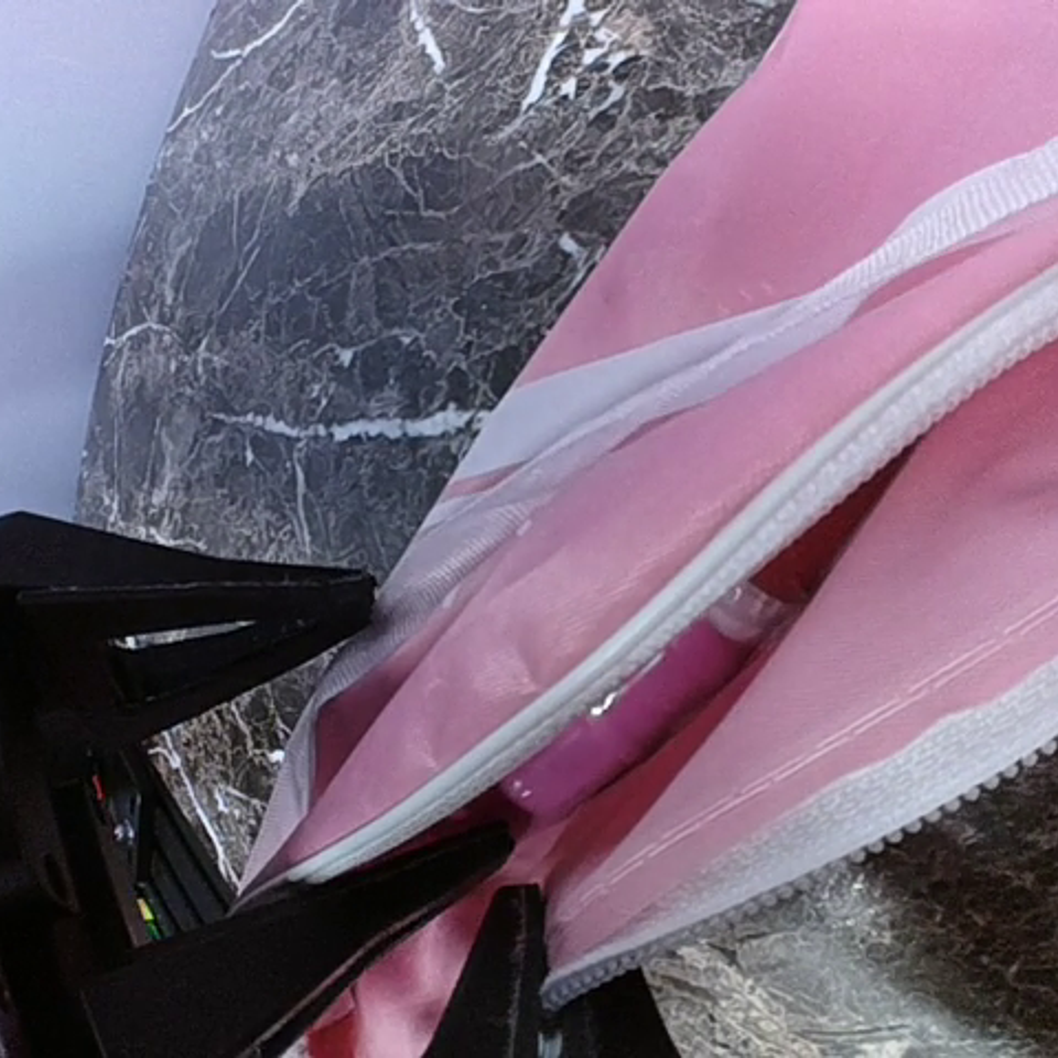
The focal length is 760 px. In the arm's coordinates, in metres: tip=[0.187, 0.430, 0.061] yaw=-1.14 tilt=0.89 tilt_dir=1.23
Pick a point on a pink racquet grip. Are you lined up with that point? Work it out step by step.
Pink racquet grip: at (624, 728)
Where the gripper would land if lowered vertically: (731, 834)
Gap right in the image ≈ 0.001 m
Gap up in the image ≈ 0.025 m
Image right, in the arm's axes = (cos(yaw), sin(yaw)) = (cos(-1.14), sin(-1.14)) = (0.418, -0.909)
Image up, in the arm's axes = (-sin(yaw), cos(yaw)) = (0.909, 0.418)
Move = gap right · image right + gap up · image up = 0.001 · (0.418, -0.909) + 0.025 · (0.909, 0.418) = (0.023, 0.010) m
Goal = tip + move = (0.187, 0.430) + (0.023, 0.010) = (0.210, 0.440) m
Distance to move = √(0.023² + 0.010²) = 0.025 m
Lined up (within 0.02 m)? 0.025 ≥ 0.02, so no
